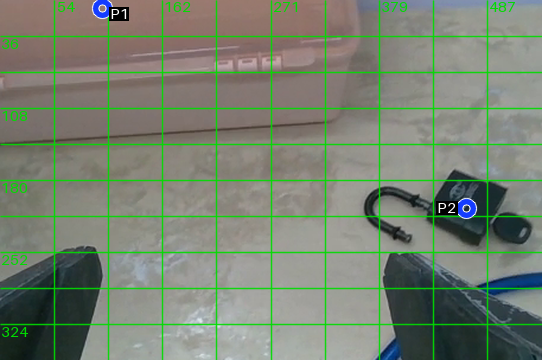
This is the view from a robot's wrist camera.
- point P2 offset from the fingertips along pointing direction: 182 mm
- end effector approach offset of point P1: 282 mm
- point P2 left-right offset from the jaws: Right: 172 mm
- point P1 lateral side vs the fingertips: Left
